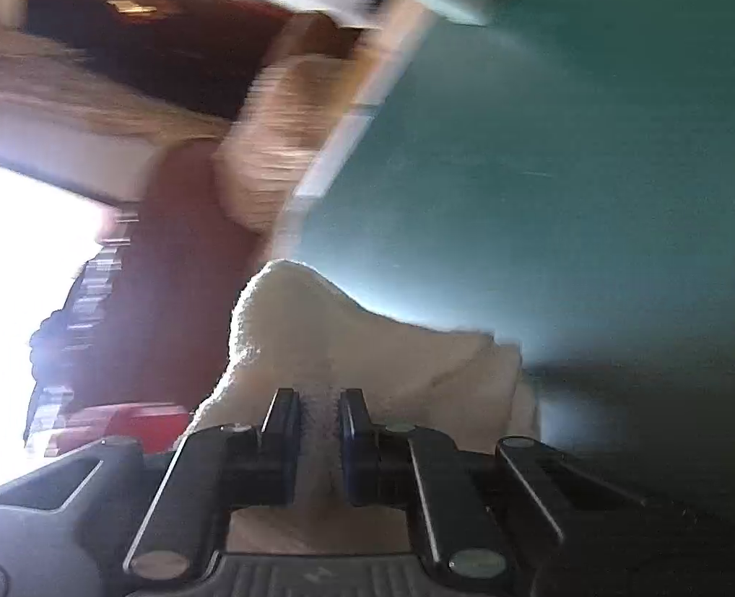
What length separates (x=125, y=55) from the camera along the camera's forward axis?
2600 millimetres

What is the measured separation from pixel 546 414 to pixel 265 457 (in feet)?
0.450

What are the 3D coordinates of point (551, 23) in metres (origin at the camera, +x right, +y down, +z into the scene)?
(0.109, -0.157, 0.267)

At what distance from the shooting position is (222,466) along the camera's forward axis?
3.05 inches

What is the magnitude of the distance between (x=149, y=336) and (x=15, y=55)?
6.239 ft

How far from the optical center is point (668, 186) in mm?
166

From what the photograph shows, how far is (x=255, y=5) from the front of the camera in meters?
2.270

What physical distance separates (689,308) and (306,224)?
1.969 feet

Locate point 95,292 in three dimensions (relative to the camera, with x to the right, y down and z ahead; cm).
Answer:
(-92.9, -1.9, 167.1)

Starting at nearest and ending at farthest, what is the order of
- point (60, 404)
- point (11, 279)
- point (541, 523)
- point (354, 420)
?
point (541, 523), point (354, 420), point (60, 404), point (11, 279)

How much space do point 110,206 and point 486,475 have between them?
2570mm

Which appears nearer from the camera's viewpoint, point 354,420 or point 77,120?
point 354,420

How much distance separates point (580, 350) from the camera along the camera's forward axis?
186mm

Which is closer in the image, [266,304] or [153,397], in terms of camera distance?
[266,304]

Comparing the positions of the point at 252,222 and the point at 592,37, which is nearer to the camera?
the point at 592,37

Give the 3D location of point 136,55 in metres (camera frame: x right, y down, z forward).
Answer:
(-1.291, -1.393, 2.623)

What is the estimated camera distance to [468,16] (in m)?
0.335

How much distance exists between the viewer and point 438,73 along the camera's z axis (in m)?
0.414

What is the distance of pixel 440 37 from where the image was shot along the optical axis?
43.2 cm

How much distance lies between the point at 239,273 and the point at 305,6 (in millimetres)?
1312

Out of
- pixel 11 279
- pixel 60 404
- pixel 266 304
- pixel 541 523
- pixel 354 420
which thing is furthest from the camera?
pixel 11 279

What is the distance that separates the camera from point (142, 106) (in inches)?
96.05

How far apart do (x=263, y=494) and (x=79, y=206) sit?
2.634 meters
